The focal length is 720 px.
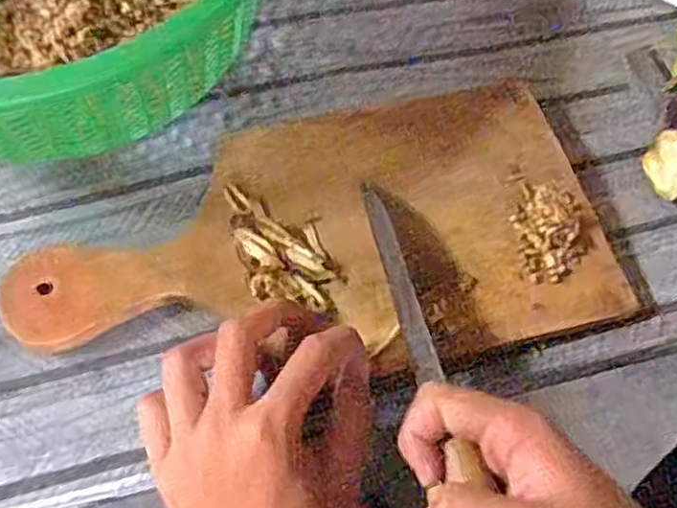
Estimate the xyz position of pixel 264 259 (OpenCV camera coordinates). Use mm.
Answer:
(-41, 3, 406)

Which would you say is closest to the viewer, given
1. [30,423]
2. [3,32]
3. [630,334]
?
[30,423]

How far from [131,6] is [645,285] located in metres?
0.378

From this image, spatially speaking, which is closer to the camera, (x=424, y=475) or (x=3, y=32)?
(x=424, y=475)

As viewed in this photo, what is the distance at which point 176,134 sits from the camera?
0.475m

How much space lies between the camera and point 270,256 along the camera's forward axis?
0.406 m

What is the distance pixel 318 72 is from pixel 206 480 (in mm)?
292

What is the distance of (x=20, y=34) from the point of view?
1.558ft

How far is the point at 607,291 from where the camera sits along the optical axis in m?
0.416

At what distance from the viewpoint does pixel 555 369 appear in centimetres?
41.0

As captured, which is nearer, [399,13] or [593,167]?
[593,167]

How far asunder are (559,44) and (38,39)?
366 mm

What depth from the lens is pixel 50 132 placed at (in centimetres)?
39.3

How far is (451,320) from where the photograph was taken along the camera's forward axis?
1.312 ft

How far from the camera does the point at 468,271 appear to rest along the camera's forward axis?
1.366ft

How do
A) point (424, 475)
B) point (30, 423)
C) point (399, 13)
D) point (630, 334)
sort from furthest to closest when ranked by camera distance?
point (399, 13) → point (630, 334) → point (30, 423) → point (424, 475)

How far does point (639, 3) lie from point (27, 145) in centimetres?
45.0

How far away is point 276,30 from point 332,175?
13.8 centimetres

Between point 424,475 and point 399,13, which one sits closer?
point 424,475

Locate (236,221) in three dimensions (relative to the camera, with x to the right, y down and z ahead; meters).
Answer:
(-0.059, -0.019, 0.419)

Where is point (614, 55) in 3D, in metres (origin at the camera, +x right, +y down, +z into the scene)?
(0.206, -0.148, 0.534)

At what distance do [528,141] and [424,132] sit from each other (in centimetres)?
6.7

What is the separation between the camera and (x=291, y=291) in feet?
1.317
